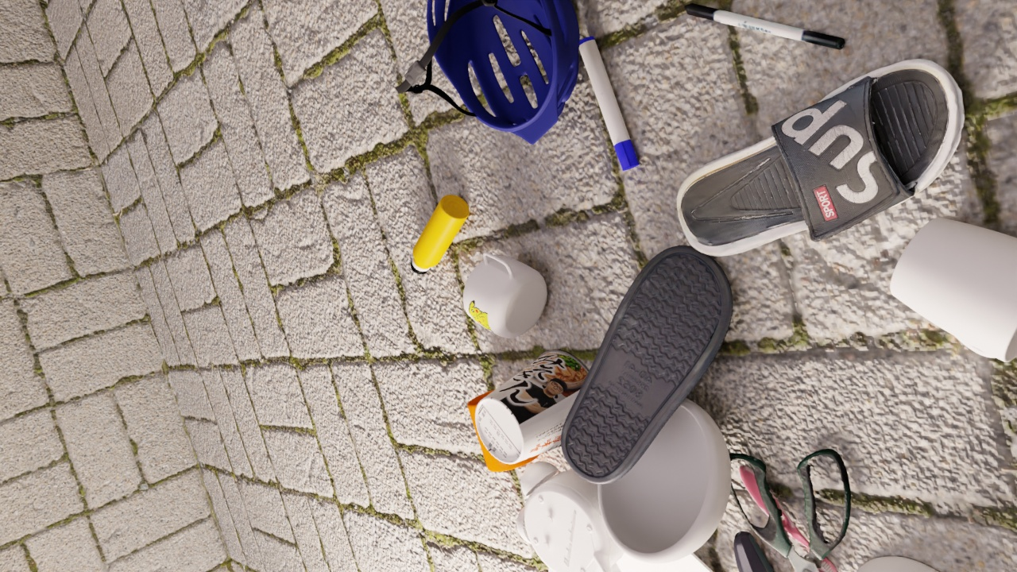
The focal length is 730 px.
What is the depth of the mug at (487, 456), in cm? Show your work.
Edge pixels: (469, 400), (516, 468)
Real span ≈ 11.6 cm
Apparent span = √((516 - 469)² + (468 - 400)²) = 83 px
Distance = focal length × real span / apparent span = 730 × 11.6 / 83 = 102.0 cm
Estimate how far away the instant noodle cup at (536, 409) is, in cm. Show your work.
Edge pixels: (479, 441), (587, 369)
Real span ≈ 16.3 cm
Apparent span = √((587 - 479)² + (441 - 369)²) = 130 px
Distance = focal length × real span / apparent span = 730 × 16.3 / 130 = 91.5 cm
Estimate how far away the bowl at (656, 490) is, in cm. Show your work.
Edge pixels: (723, 436), (617, 543)
Real span ≈ 16.3 cm
Apparent span = √((723 - 617)² + (543 - 436)²) = 151 px
Distance = focal length × real span / apparent span = 730 × 16.3 / 151 = 78.8 cm
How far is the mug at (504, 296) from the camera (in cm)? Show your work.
Edge pixels: (467, 276), (540, 317)
Real span ≈ 10.4 cm
Apparent span = √((540 - 467)² + (317 - 276)²) = 84 px
Distance = focal length × real span / apparent span = 730 × 10.4 / 84 = 90.4 cm
